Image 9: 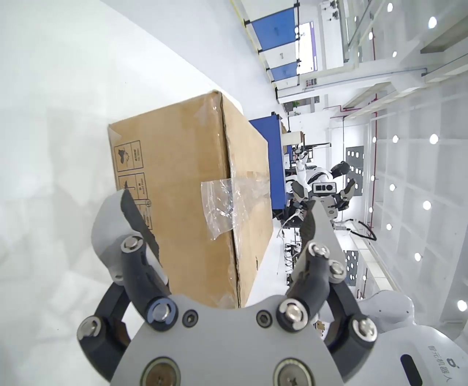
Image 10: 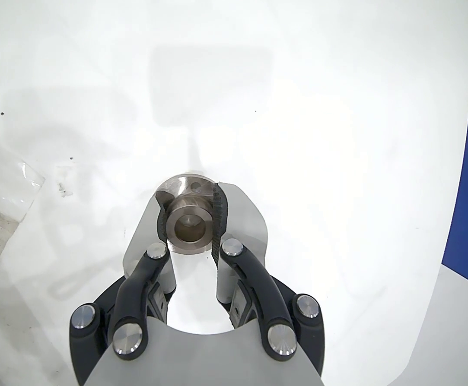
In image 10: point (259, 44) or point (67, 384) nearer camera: point (259, 44)
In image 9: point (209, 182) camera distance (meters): 0.166
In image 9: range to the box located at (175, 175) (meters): 0.185
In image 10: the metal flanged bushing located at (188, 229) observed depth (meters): 0.120
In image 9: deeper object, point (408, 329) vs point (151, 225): point (408, 329)
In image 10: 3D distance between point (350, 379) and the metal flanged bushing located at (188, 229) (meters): 0.289
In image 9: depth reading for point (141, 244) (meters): 0.082
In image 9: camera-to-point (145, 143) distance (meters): 0.195
